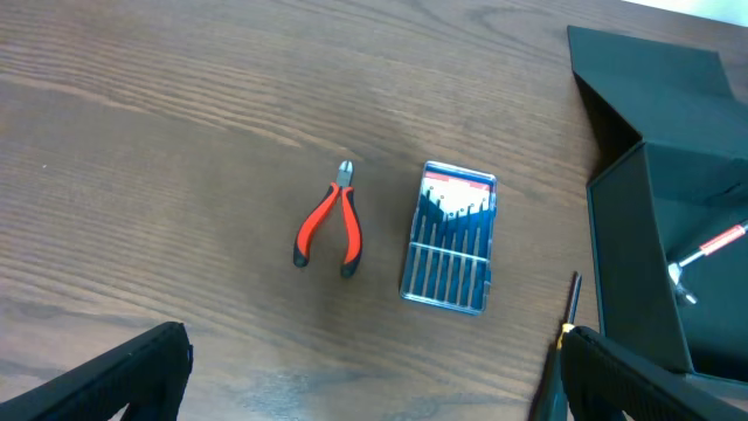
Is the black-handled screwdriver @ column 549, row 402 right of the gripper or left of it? right
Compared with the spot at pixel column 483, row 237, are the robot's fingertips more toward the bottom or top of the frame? bottom
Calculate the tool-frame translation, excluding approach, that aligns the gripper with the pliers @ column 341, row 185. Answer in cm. left: 3.2 cm, down: 6.0 cm
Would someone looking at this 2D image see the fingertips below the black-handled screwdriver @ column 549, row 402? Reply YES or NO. NO
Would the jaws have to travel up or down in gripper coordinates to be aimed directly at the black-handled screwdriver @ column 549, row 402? down
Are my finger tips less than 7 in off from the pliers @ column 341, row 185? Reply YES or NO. NO
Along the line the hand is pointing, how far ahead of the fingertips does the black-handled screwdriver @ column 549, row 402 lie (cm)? approx. 12.3 cm
